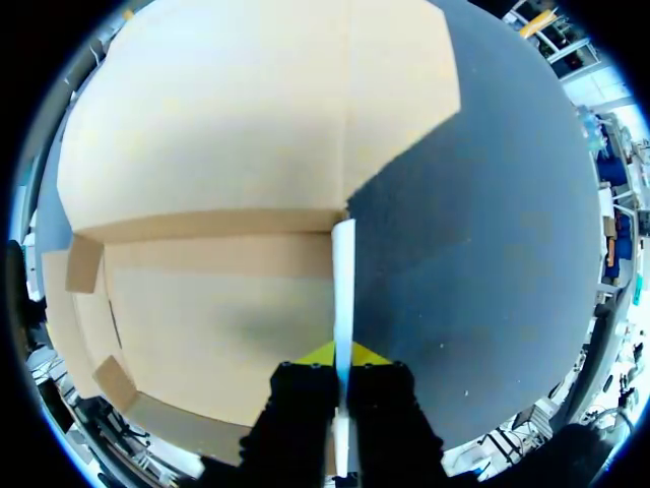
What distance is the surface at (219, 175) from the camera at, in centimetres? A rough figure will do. The camera sees the surface at (219, 175) at a depth of 10 centimeters.
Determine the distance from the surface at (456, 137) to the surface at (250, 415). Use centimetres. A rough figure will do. Going straight from the surface at (456, 137) to the surface at (250, 415) covers 23 centimeters.
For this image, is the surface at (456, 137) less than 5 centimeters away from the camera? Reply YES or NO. NO
